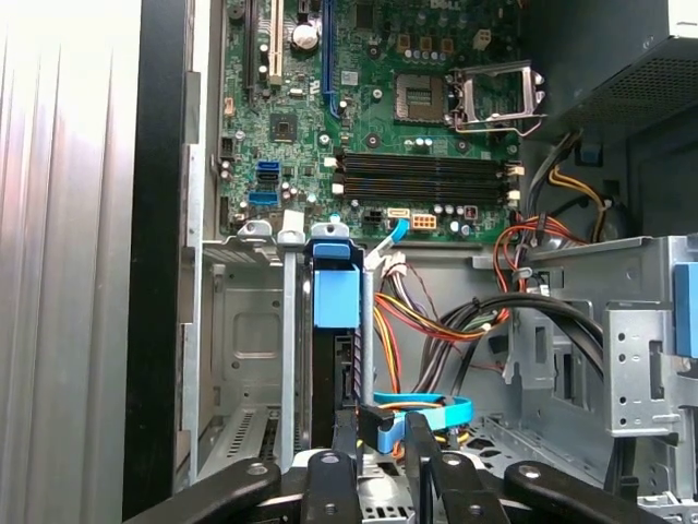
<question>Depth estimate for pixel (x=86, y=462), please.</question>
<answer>Around 32.7 cm</answer>
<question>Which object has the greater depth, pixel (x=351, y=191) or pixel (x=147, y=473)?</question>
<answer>Pixel (x=351, y=191)</answer>
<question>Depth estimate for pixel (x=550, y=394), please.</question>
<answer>Around 31.4 cm</answer>
